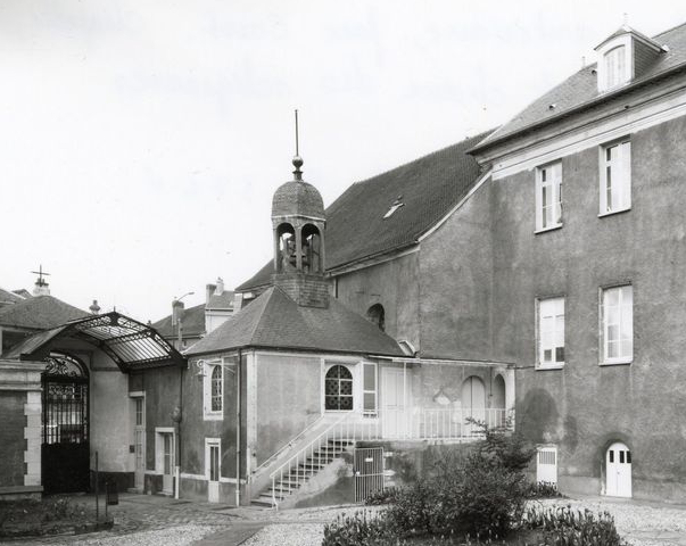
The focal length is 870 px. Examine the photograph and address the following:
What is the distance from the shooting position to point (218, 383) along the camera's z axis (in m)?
25.2

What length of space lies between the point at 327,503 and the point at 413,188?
14.3m

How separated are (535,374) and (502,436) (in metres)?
3.15

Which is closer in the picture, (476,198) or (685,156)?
(685,156)

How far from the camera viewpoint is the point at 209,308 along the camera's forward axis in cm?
5754

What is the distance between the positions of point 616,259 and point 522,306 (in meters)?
3.77

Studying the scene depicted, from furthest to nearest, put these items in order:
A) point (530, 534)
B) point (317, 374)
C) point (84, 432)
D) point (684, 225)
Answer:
1. point (84, 432)
2. point (317, 374)
3. point (684, 225)
4. point (530, 534)

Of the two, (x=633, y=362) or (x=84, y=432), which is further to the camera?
(x=84, y=432)

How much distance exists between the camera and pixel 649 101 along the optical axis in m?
21.6

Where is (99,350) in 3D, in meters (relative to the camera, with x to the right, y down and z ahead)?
(-8.36, 2.69, 30.50)

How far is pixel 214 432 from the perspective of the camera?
988 inches

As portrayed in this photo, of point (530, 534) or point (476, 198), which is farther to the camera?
point (476, 198)

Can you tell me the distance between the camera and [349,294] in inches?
1201

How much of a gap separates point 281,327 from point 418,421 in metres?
4.81

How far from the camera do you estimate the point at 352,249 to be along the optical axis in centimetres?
3108

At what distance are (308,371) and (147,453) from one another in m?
7.84

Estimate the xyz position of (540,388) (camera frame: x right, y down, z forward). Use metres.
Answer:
(5.61, 3.28, 24.20)

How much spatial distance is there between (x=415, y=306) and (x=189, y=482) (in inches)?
337

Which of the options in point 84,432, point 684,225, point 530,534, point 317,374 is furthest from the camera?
point 84,432

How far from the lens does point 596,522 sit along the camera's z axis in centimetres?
1216

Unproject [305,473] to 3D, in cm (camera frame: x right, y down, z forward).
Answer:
(-97, 525, 2269)

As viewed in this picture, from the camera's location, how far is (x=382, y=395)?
25.8 meters

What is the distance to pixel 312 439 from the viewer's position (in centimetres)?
2380
